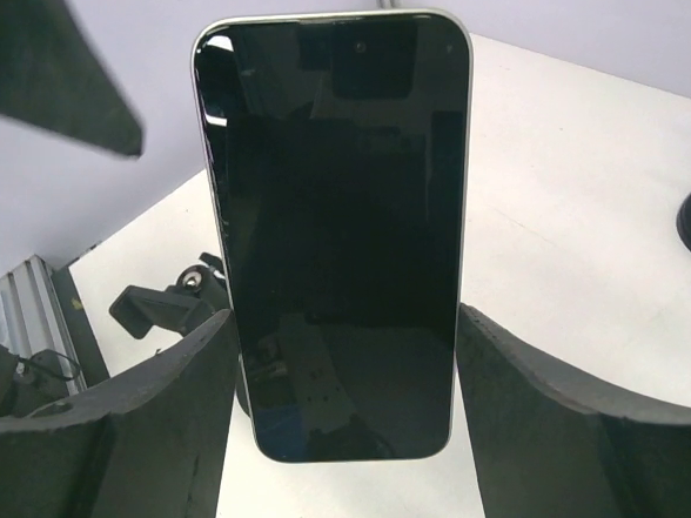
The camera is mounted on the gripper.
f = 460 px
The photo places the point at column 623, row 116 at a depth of 527mm.
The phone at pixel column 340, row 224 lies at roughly 133mm from the camera.
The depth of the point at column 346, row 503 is 367mm.
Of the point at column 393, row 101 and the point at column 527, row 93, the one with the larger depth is the point at column 527, row 93.
